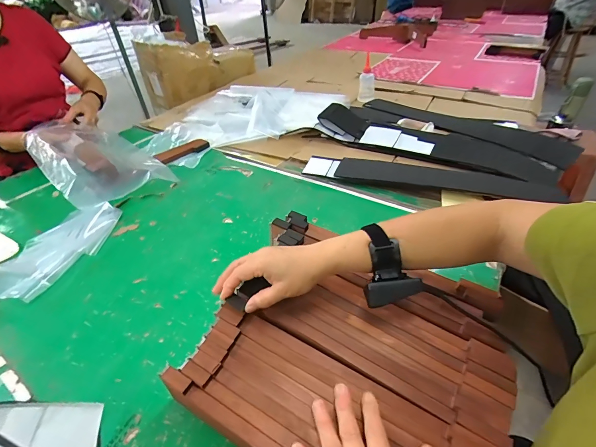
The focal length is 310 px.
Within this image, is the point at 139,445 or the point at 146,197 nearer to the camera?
the point at 139,445

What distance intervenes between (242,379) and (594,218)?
392mm

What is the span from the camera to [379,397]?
0.348 m

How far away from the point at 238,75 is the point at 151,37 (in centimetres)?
44.5

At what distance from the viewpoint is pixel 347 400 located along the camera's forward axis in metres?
0.337

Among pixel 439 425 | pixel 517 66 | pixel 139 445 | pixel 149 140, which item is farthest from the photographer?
pixel 517 66

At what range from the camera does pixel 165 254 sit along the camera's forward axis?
0.612m

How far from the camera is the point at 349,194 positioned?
0.744 meters

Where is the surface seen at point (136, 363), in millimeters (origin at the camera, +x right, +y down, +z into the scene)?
(-233, 202, 446)

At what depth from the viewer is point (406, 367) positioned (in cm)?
37.7

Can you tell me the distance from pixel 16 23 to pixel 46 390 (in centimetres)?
109.6

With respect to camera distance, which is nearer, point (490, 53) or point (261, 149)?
point (261, 149)

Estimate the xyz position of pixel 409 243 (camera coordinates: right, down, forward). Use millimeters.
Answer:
(139, 25, 385)

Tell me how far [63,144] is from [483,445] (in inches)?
43.00

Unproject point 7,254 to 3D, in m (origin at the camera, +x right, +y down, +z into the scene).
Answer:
(-0.594, 0.064, 0.632)

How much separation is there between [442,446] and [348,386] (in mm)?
106

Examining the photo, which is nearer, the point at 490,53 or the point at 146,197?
the point at 146,197

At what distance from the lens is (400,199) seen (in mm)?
722

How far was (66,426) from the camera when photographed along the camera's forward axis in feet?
1.090

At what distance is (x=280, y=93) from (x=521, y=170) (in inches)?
30.37

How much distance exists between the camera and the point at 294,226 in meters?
0.540

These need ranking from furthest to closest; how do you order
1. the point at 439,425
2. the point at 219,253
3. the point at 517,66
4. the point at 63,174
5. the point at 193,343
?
the point at 517,66, the point at 63,174, the point at 219,253, the point at 193,343, the point at 439,425

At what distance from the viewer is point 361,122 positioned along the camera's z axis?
37.97 inches
